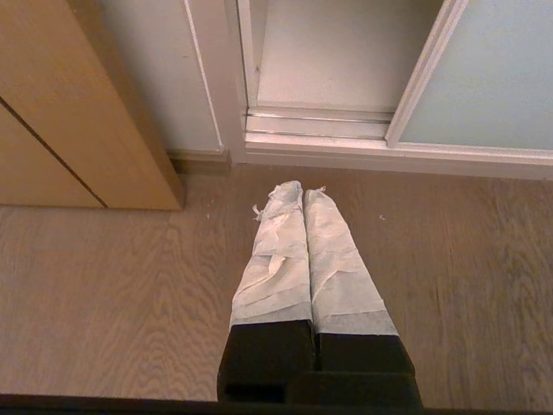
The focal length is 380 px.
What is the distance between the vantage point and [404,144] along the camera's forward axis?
770 mm

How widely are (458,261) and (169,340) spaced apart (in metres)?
0.574

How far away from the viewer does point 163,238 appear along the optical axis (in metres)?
0.753

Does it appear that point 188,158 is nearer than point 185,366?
No

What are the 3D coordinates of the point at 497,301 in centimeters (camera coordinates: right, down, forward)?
(41.4, 17.7, 70.7)

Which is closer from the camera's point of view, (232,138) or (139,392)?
(139,392)

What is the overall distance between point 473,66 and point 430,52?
7.9 cm

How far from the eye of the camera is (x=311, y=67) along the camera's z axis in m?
0.844

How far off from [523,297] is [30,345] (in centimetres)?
92.8

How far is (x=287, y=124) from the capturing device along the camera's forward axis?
788 mm

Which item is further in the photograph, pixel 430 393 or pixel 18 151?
pixel 430 393

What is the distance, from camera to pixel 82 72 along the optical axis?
40.4 centimetres

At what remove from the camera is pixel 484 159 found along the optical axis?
77.4cm

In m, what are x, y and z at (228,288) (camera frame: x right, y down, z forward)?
(-0.093, 0.155, 0.710)

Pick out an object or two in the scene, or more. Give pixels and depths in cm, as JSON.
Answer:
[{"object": "floor", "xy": [67, 299], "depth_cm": 70.1}]

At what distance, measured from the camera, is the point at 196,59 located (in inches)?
21.49

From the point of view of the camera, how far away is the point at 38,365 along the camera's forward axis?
65.3cm

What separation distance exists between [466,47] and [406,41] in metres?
0.379
